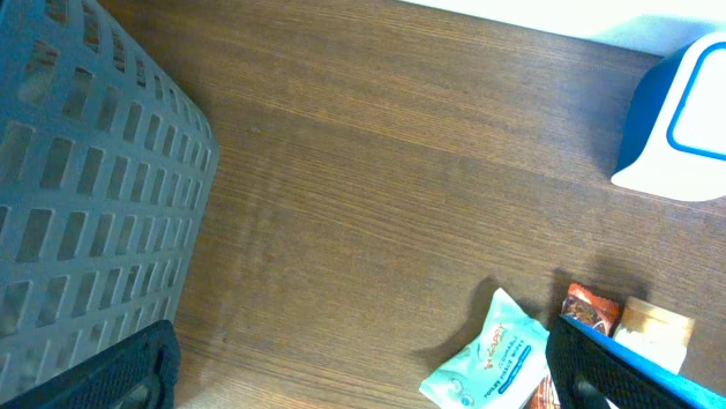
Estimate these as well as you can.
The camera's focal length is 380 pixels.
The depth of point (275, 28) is 41.4 cm.
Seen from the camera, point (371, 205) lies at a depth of 38.8 cm.
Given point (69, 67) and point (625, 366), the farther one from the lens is point (69, 67).
